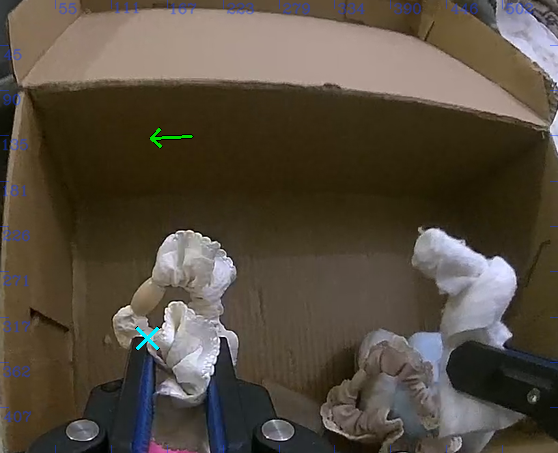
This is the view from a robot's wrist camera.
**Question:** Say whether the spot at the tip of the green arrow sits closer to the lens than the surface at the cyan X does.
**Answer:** No

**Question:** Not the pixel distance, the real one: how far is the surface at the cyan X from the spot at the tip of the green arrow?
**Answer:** About 105 millimeters

